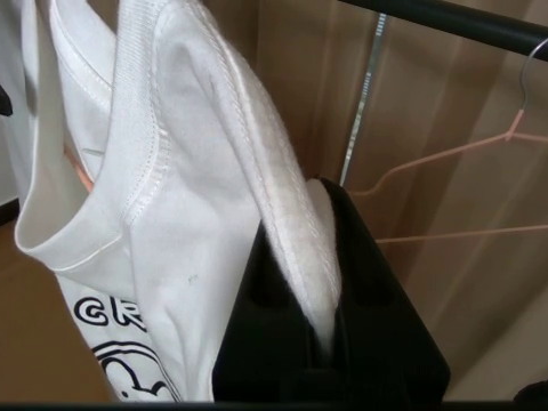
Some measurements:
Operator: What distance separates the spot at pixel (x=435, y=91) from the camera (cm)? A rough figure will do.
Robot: I'd say 54 cm.
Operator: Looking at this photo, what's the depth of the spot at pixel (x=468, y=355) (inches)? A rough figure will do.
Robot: I'd say 30 in.
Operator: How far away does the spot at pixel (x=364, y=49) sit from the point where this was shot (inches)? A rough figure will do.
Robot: Maybe 22 in.
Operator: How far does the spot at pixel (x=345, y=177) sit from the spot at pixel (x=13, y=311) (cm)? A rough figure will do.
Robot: My estimate is 134 cm.
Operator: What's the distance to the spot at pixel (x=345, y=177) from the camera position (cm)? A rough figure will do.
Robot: 73 cm.
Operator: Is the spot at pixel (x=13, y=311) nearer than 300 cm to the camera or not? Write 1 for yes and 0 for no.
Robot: 1
